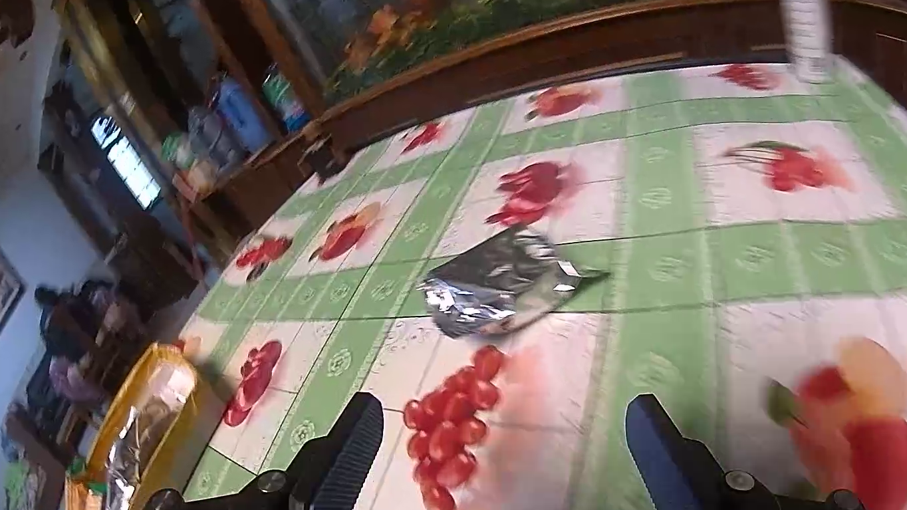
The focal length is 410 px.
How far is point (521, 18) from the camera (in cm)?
98.9
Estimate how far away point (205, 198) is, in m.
1.691
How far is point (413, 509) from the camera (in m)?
0.170
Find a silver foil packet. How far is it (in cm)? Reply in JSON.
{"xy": [496, 287], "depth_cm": 21.5}
